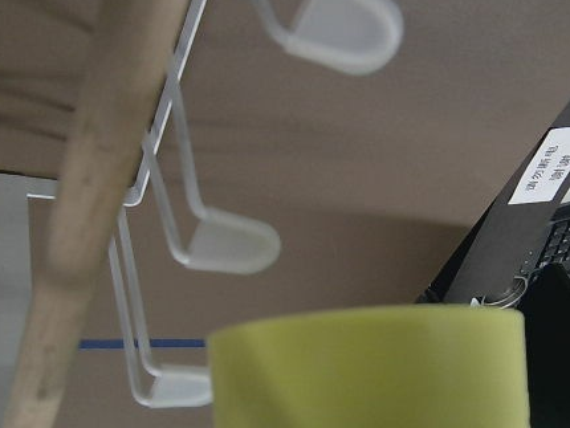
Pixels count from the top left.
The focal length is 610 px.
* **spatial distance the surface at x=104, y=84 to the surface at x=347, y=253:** 34.6 centimeters.
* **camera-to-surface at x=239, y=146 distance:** 34.9 centimeters.
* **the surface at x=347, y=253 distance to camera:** 44.4 centimeters.
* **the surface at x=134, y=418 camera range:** 50.4 centimeters.
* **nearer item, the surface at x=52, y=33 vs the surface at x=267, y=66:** The surface at x=52, y=33.
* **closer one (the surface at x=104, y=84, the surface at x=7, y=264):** The surface at x=104, y=84.
